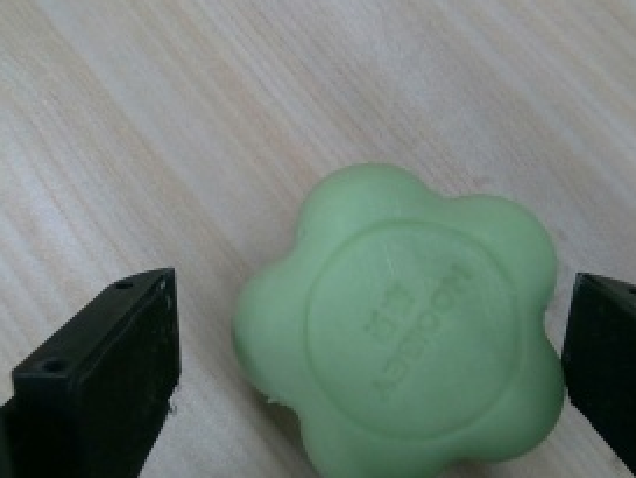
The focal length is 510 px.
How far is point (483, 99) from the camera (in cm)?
12.8
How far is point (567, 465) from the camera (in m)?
0.122
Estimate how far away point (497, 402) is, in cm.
8.8
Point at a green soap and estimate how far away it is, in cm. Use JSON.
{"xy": [387, 322], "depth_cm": 8.9}
